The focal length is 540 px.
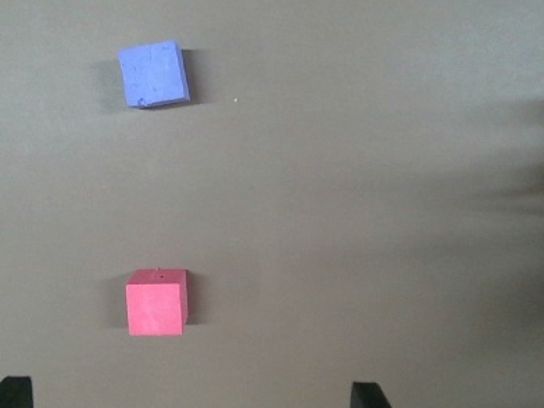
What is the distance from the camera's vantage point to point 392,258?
0.65 meters

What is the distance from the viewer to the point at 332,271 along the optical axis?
647mm

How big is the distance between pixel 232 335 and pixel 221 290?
0.06 m

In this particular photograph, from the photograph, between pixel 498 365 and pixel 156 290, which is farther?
pixel 498 365

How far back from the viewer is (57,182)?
0.61m

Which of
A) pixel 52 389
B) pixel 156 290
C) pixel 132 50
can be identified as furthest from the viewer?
pixel 52 389

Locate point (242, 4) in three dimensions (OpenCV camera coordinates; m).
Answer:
(-0.034, -0.222, 0.598)

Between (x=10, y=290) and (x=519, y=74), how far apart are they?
0.65 m

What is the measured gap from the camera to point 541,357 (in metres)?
0.68

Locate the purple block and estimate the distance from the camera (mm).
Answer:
(154, 77), 549 mm

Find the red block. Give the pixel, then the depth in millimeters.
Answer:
(156,301), 584 millimeters

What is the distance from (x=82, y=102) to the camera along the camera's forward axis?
604mm

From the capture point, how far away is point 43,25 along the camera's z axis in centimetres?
58.9

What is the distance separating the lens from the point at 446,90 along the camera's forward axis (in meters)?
0.62

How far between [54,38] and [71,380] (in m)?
0.41

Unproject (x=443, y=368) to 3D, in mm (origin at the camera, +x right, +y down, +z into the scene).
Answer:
(208, 201, 672)

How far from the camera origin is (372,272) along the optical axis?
2.133 ft

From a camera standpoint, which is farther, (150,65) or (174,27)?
(174,27)

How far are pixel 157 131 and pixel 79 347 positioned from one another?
0.28 m
